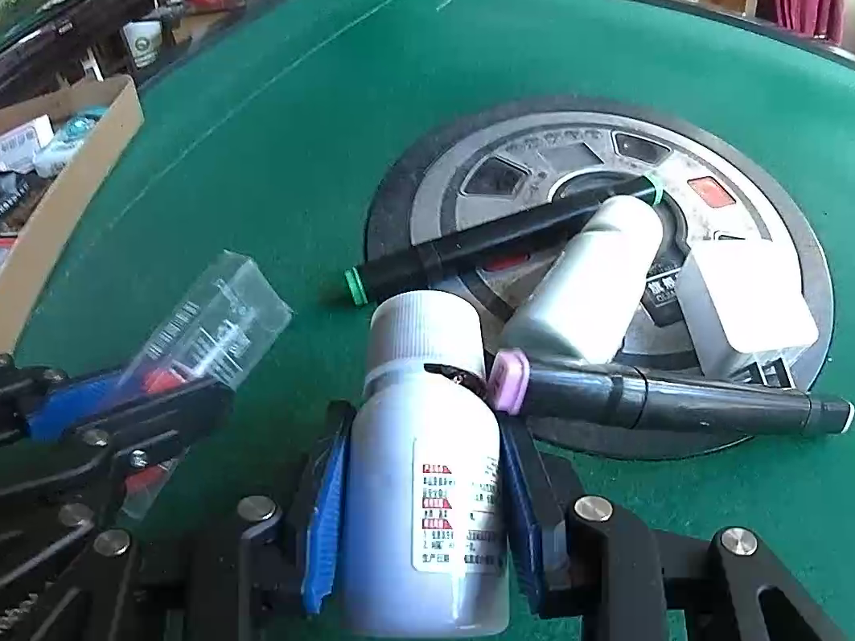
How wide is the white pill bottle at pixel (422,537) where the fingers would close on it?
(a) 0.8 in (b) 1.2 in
b
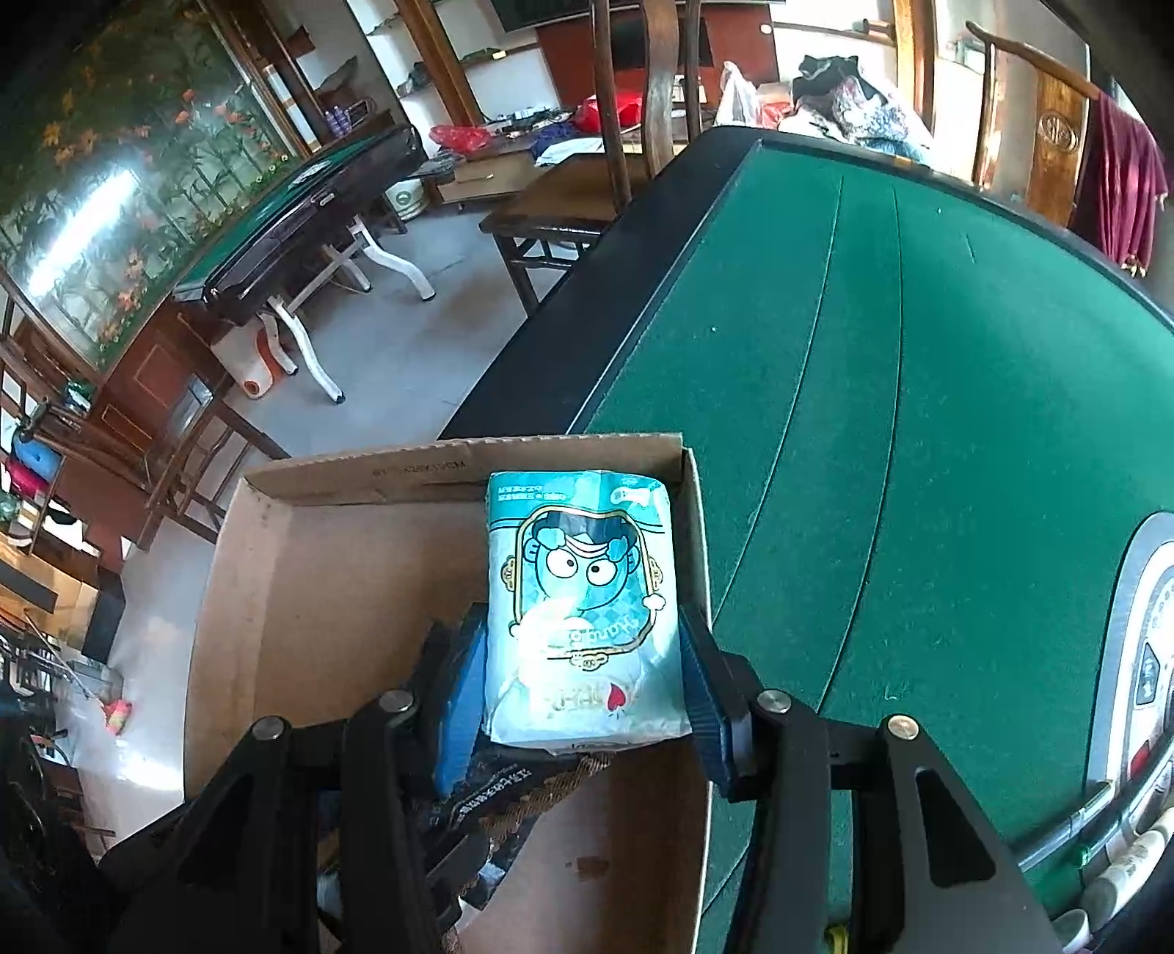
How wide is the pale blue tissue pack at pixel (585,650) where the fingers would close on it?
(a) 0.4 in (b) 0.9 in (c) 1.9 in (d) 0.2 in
c
